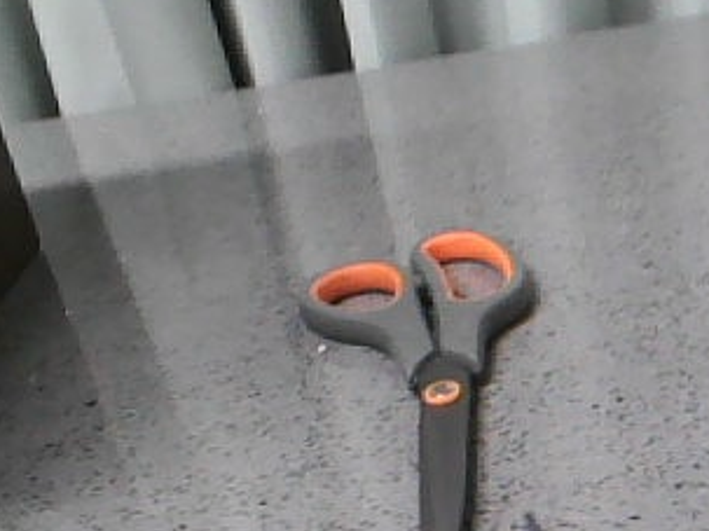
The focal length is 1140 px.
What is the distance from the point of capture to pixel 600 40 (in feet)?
2.371

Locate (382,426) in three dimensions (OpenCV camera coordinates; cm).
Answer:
(0.8, 4.6, 32.9)

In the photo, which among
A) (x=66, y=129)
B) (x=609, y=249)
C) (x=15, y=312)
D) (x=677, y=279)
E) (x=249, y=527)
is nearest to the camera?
(x=249, y=527)

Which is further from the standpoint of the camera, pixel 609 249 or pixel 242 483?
pixel 609 249

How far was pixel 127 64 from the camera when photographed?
74.6 cm

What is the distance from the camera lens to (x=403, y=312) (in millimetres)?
373

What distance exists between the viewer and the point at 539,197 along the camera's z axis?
1.581 feet

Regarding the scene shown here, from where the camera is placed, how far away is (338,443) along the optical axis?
0.326 m

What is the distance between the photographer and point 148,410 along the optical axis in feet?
1.208

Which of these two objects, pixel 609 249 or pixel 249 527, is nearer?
pixel 249 527

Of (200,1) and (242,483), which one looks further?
(200,1)

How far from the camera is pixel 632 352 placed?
0.340 m

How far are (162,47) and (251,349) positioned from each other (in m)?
0.393

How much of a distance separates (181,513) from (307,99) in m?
0.440

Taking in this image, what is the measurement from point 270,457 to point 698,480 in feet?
0.396

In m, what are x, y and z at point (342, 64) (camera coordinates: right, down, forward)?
(-0.006, -0.131, 0.771)

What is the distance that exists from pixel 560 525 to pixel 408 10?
540mm

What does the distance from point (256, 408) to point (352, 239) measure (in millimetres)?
136

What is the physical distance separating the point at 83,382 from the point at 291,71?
0.404 meters

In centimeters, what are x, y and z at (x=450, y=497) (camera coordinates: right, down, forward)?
(2.3, 5.7, 28.1)

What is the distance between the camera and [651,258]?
401mm

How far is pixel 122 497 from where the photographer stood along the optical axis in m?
0.322

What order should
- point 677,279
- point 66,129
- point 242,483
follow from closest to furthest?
point 242,483 → point 677,279 → point 66,129
